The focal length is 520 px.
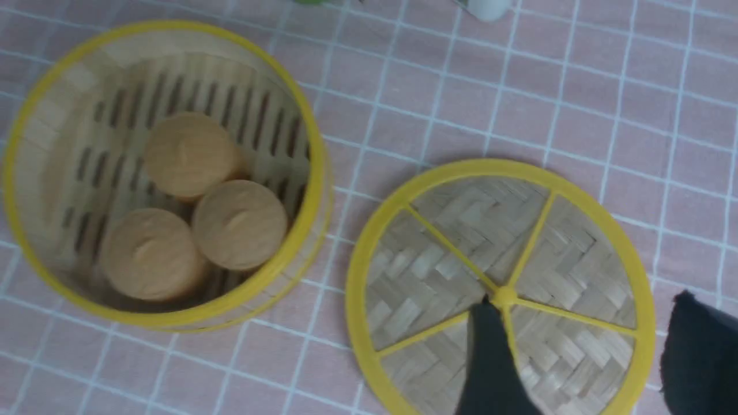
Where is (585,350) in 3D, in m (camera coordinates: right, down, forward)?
(0.140, 0.091, 0.359)

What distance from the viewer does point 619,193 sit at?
1.357 ft

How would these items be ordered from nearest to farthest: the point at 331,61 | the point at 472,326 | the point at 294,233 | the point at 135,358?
the point at 472,326, the point at 294,233, the point at 135,358, the point at 331,61

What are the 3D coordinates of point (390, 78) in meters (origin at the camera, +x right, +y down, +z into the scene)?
(0.009, -0.119, 0.448)

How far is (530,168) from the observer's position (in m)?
0.404

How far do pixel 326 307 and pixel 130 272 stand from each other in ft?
0.460

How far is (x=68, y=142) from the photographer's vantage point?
1.343 feet

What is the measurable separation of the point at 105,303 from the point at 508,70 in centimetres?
35.9

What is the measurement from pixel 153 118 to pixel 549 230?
31.7 cm

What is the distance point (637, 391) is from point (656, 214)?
13.6cm

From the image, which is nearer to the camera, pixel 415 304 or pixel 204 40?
pixel 415 304

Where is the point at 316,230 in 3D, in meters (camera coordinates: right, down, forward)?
(-0.047, 0.010, 0.384)

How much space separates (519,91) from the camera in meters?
0.439

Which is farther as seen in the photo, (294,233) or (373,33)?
(373,33)

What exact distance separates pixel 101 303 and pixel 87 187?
3.95 inches

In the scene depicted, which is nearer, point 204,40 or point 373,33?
point 204,40

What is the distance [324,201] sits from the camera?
0.381 meters

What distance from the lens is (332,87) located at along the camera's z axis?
0.448 m

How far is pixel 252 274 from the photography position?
36.6 cm

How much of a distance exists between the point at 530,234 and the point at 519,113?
11.4 cm

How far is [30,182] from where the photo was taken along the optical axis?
1.255 ft

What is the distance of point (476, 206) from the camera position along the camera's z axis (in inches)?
15.37

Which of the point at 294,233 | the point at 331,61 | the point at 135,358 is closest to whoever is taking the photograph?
the point at 294,233
